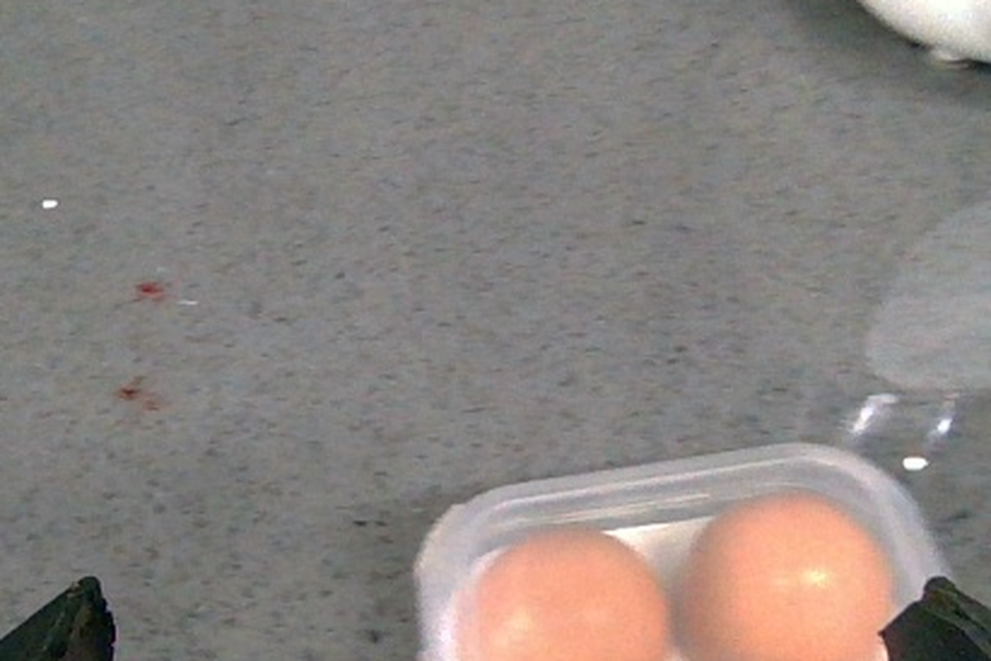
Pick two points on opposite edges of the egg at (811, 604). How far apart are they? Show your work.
Actual size ≈ 3.9 cm
Edge pixels: (676, 604), (890, 604)
Apparent size = 890 − 676 = 214 px
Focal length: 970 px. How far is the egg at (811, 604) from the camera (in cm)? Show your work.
Depth = focal length × actual size / apparent size = 970 × 3.9 / 214 = 17.7 cm
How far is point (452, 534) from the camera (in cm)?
19.6
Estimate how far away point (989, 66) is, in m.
0.355
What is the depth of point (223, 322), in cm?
31.4
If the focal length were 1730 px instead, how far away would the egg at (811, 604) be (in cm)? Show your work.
Depth = focal length × actual size / apparent size = 1730 × 3.9 / 214 = 31.5 cm
